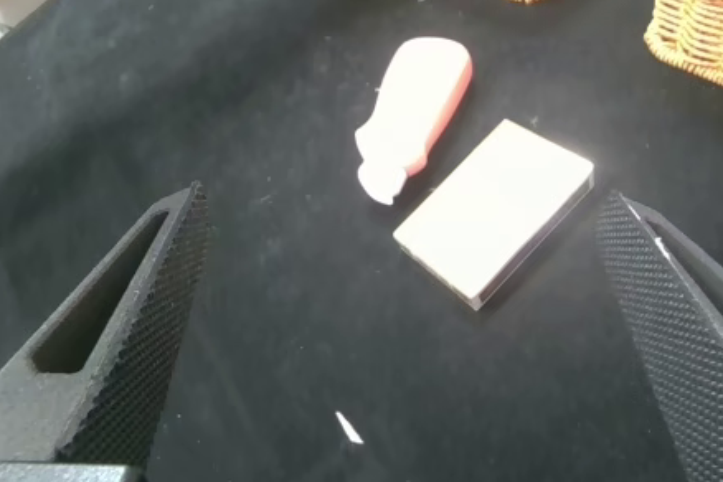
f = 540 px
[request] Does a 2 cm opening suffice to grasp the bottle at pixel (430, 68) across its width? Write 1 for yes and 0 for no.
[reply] 0
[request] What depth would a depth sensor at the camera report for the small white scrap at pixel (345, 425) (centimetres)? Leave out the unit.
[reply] 27.9
